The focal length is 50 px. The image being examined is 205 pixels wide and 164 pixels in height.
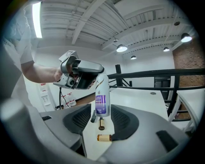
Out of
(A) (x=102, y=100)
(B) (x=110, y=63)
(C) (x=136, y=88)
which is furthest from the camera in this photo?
(B) (x=110, y=63)

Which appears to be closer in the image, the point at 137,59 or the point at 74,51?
the point at 74,51

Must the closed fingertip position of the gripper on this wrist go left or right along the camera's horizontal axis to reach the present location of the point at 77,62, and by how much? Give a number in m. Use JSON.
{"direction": "left", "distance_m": 0.072}

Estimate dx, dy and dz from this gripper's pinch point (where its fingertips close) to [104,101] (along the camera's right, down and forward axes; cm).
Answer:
(1.4, -0.4, 0.2)

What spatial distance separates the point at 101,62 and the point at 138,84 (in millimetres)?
4448

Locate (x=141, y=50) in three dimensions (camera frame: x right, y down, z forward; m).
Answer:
(4.116, -3.066, 3.585)

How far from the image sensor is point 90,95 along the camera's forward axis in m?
2.538

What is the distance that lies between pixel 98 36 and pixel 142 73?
2.792m

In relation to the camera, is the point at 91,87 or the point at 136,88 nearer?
the point at 136,88

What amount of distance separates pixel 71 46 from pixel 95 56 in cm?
147.7

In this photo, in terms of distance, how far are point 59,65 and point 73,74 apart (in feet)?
7.456

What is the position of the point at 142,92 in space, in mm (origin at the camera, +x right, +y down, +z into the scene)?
(471, 139, 438)

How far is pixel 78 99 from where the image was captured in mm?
2150

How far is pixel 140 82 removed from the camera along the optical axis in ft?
13.715

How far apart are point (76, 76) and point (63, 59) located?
0.080 metres

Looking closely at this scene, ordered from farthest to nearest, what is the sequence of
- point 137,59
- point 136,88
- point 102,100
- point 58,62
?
point 137,59 > point 58,62 > point 136,88 > point 102,100

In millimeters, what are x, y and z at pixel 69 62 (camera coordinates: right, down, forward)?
(-104, -57, 136)

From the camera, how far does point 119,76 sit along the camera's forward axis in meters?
0.782

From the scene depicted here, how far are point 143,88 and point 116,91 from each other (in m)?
0.388

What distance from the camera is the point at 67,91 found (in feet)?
6.058

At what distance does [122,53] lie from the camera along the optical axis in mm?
4828

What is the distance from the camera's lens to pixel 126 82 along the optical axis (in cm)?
247.5

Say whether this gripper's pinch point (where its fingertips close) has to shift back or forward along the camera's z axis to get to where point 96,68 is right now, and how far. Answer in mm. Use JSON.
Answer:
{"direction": "forward", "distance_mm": 27}

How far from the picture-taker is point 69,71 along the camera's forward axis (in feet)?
0.449

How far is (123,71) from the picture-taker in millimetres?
5003

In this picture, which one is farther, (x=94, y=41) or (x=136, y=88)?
(x=94, y=41)

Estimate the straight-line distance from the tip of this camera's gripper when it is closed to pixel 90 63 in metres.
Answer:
0.109
